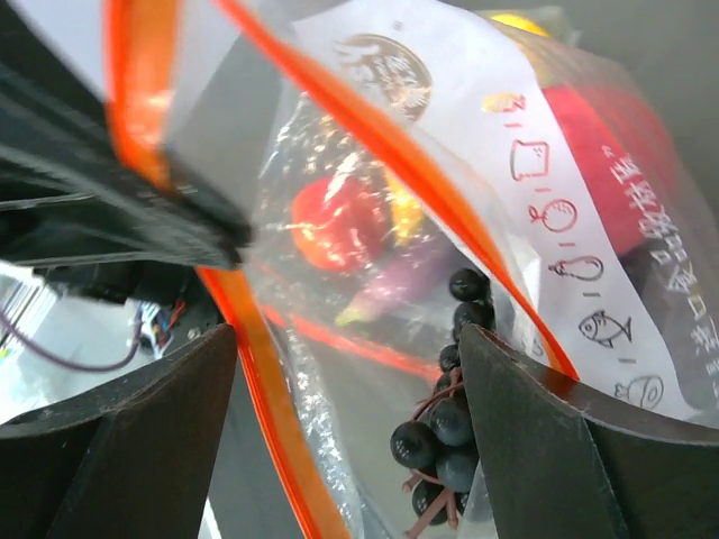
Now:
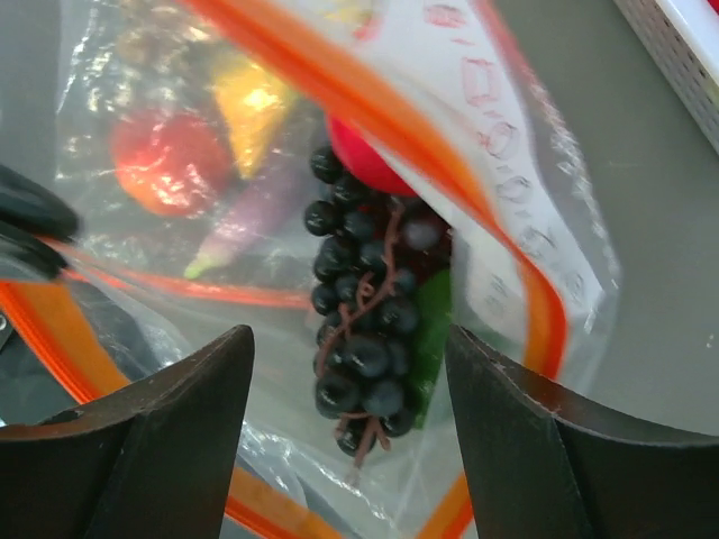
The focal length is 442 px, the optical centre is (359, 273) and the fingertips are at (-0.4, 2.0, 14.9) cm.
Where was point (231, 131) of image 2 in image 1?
[392, 203]
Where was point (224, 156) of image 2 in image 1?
[382, 224]
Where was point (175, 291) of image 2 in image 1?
[322, 338]
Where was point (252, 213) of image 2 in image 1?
[399, 279]
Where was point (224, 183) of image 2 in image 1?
[378, 248]
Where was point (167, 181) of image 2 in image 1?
[331, 241]
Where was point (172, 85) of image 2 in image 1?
[348, 161]
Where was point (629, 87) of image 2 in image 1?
out of view
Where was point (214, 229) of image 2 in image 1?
[363, 288]
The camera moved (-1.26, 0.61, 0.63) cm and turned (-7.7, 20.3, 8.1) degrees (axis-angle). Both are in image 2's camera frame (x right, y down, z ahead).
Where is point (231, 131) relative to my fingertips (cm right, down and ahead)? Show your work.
In image 1: (392, 203)
Lens distortion: small
With the camera's turn undone = (392, 203) rotated by (7.7, -20.3, -8.1) degrees = (215, 143)
Shift in x = 215 - 231 = -16 px
Pixels from centre = 215 - 359 = -144 px
Depth = (focal length * move right - pixels from centre * move ahead) / shift = (442 * (-1.26) - (-144) * 0.63) / (-16) = (-556.92 - (-90.72)) / (-16) = -466.2 / (-16) = 29.1 cm
Right of the camera = (x - centre x) * depth / focal length = (231 - 359) * 29.1 / 442 = -8.4 cm
Down from the camera = (y - centre y) * depth / focal length = (131 - 273) * 29.1 / 442 = -9.3 cm
Offset = (right, down, depth) - fingertips = (-8.4, -9.3, 29.1) - (-0.4, 2.0, 14.9) = (-8.0, -11.3, 14.2) cm
Would closing now pinch that exact spot? no
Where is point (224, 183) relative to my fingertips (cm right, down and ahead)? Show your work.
In image 1: (378, 248)
Lens distortion: small, but the shift is too small to rely on once the turn is undone
Estimated depth: about 30.6 cm
Right of the camera = (x - centre x) * depth / focal length = (224 - 359) * 30.6 / 442 = -9.3 cm
Down from the camera = (y - centre y) * depth / focal length = (183 - 273) * 30.6 / 442 = -6.2 cm
Offset = (right, down, depth) - fingertips = (-9.3, -6.2, 30.6) - (-0.4, 2.0, 14.9) = (-8.9, -8.2, 15.7) cm
Would closing now pinch that exact spot? no
